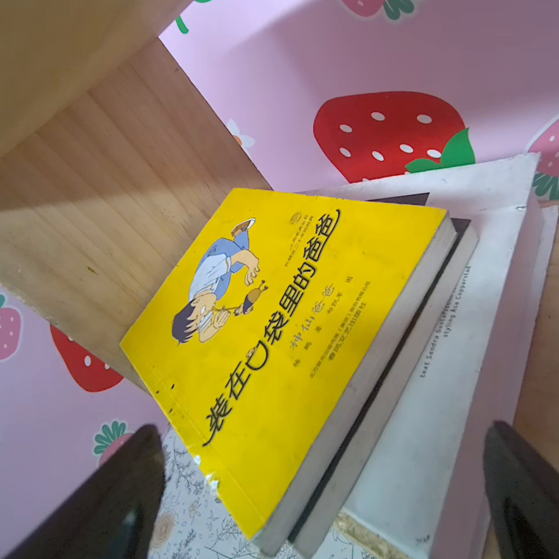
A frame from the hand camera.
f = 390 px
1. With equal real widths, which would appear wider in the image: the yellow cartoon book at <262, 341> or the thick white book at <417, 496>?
the thick white book
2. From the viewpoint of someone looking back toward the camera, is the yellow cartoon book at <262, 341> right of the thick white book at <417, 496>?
yes
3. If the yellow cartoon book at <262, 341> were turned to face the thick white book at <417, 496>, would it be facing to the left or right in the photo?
right
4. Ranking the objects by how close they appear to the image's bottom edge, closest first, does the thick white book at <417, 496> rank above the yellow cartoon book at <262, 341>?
yes
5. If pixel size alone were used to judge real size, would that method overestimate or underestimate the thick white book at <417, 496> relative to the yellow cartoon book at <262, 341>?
overestimate
